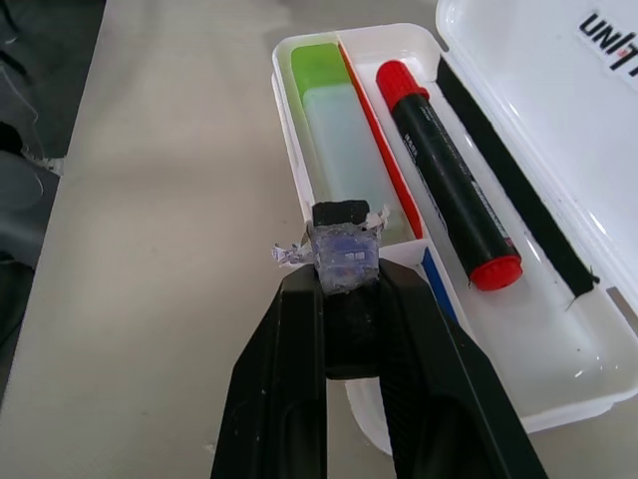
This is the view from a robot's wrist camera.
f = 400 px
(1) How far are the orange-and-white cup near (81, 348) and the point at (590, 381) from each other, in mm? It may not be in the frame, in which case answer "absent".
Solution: absent
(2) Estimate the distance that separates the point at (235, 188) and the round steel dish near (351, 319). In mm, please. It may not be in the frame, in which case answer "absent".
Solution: absent
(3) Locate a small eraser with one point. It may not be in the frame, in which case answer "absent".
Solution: (341, 249)
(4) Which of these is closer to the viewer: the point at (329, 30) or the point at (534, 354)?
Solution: point at (534, 354)
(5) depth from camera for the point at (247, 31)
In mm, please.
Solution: 254
